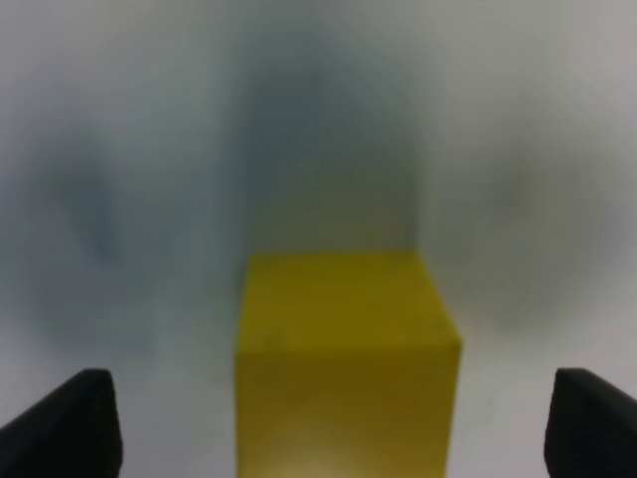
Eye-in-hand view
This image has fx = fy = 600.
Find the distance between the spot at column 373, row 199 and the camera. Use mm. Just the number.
131

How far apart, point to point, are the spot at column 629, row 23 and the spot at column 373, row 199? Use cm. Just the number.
6.1

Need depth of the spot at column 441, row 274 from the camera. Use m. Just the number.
0.138

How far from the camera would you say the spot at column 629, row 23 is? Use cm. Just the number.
12.1

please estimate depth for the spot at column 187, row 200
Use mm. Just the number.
128

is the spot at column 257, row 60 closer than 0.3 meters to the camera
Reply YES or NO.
YES

